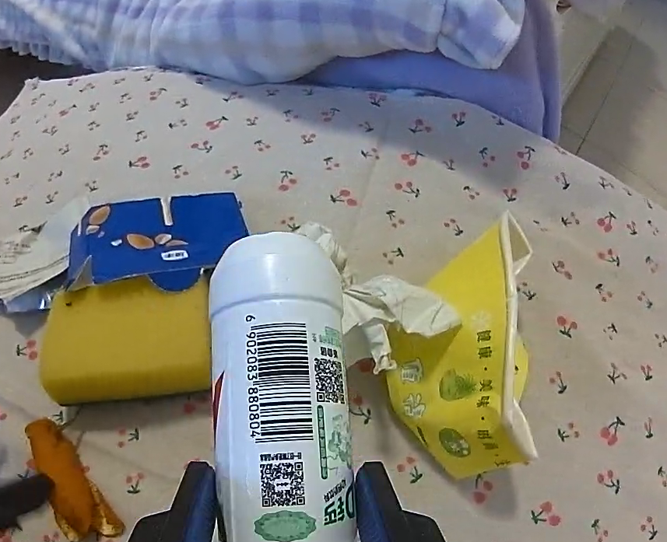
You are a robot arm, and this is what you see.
Say how much deeper pixel [591, 361] sits than pixel [73, 374]. (in centimeters) Return JSON.
Answer: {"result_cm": 6.0}
By how much does the camera's distance to pixel [191, 15] exceed its distance to pixel [619, 533]? (in centimeters) Return JSON.
Answer: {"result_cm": 15.8}
From the camera's point of view, is pixel [70, 505] or pixel [516, 52] farther away? Return JSON.
Answer: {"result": "pixel [516, 52]"}
Give me the range from the camera to pixel [88, 277]. (in centimeters) Return JSON.
Answer: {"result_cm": 22.8}
